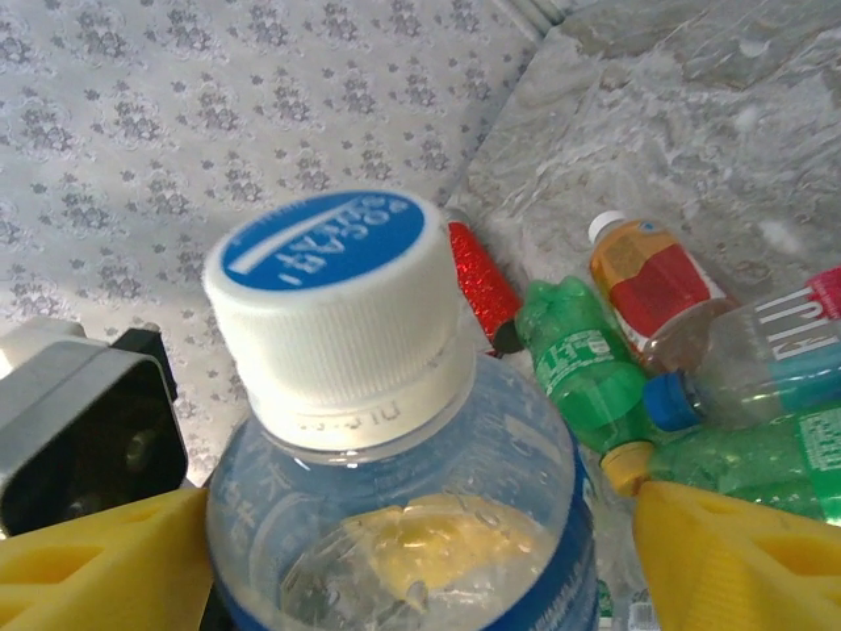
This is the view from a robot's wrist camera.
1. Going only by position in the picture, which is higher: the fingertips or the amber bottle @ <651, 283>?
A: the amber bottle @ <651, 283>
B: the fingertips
A
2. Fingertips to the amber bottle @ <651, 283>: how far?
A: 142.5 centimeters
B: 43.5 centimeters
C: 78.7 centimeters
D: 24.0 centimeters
D
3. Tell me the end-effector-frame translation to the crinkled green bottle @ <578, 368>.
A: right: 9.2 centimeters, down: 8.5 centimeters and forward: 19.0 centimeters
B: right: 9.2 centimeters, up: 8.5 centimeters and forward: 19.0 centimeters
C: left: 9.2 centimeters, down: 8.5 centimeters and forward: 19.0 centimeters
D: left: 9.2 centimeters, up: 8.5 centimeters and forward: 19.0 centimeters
A
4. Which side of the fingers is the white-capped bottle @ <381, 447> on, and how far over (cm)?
Left: 0.7 centimeters
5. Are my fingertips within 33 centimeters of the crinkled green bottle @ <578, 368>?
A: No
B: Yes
B
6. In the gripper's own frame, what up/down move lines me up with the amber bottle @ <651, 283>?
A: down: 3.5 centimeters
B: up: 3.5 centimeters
A
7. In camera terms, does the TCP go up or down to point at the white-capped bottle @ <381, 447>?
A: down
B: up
B
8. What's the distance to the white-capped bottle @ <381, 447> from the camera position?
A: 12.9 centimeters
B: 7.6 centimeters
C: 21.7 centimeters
B
